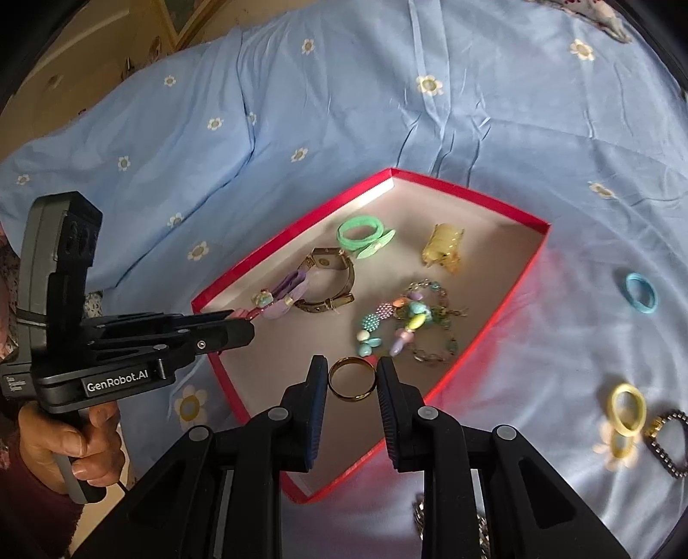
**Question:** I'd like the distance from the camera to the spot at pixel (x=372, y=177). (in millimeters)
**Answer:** 302 mm, roughly.

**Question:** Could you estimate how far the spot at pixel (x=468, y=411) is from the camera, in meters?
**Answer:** Maybe 0.135 m.

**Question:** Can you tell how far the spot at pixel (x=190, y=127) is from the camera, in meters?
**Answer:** 0.562 m from the camera.

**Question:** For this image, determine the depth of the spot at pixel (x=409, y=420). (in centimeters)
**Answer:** 7.7 cm or so.

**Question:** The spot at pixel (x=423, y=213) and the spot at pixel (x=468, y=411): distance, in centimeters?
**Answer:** Just about 21.0 cm.

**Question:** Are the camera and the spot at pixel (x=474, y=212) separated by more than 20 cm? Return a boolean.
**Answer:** true

